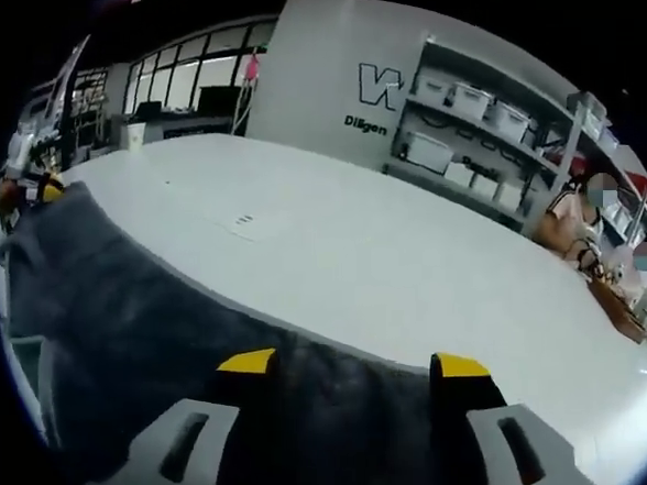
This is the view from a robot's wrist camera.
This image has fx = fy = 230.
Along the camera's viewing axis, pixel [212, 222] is 0.261 metres out.
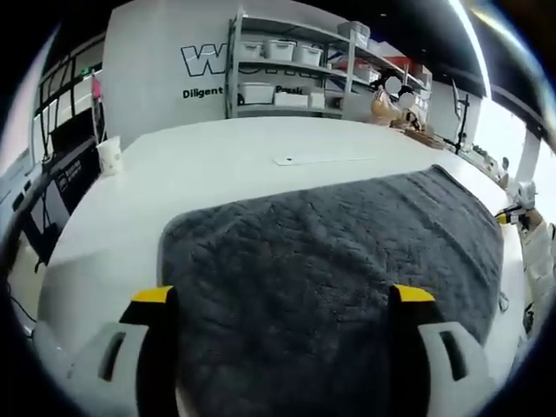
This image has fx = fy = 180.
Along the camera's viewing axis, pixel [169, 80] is 1.560 metres out.
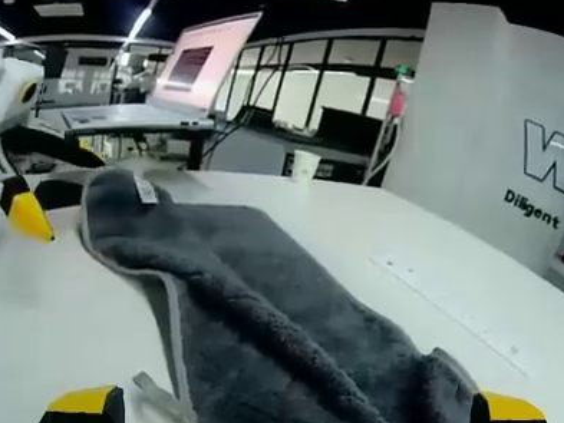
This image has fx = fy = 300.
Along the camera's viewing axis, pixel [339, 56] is 4.067 metres out.
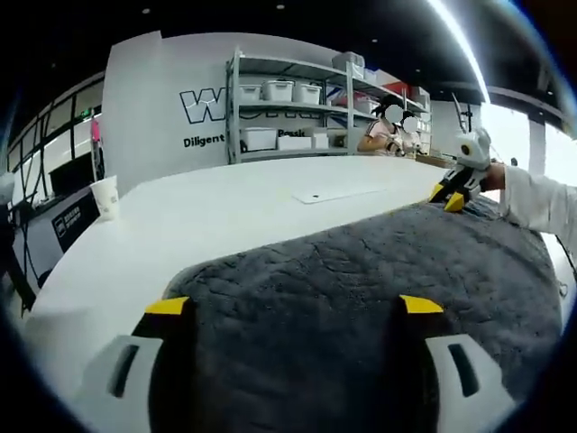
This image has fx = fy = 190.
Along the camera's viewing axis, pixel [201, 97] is 1.863 metres out.
